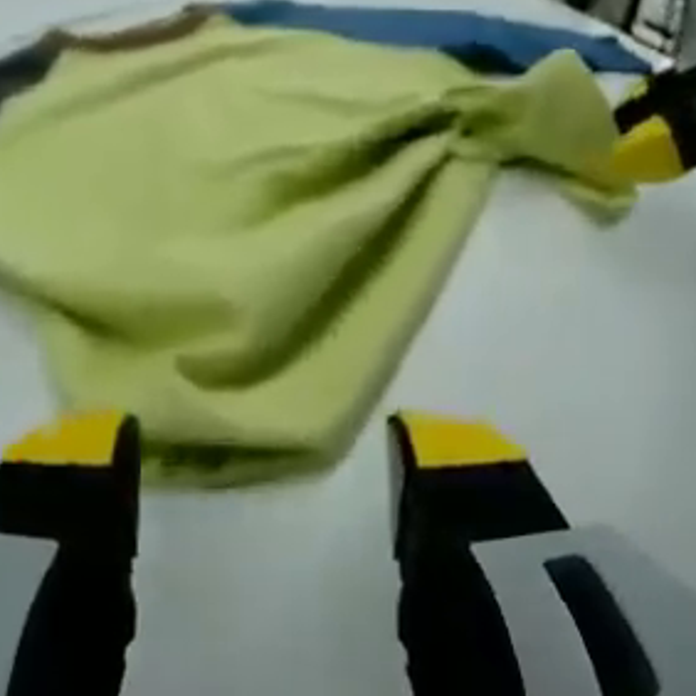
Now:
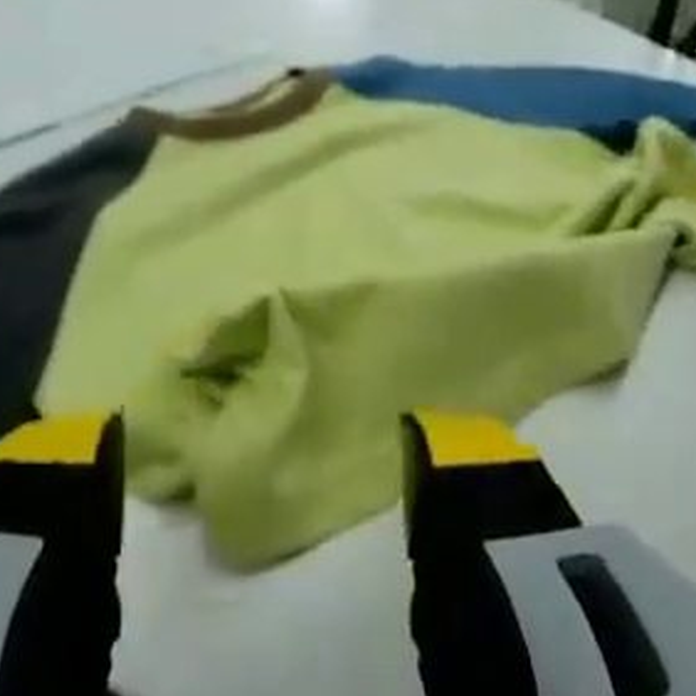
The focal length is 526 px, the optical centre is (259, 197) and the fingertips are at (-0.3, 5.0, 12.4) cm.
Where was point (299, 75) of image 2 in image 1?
[192, 8]
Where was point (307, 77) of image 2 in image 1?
[198, 10]
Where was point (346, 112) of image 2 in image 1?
[225, 33]
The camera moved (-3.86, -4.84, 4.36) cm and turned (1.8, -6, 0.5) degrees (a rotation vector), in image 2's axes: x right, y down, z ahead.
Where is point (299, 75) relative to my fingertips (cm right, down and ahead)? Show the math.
In image 1: (192, 8)
Lens distortion: too large to triangulate
Estimated depth ~ 33.5 cm
Right of the camera ~ 2.6 cm
Down from the camera ~ -8.0 cm
From the fingertips = (right, down, depth) - fingertips = (2.6, -8.0, 33.5) - (-0.3, 5.0, 12.4) = (2.9, -13.0, 21.1) cm
If I closed now, would that point be between the fingertips? no
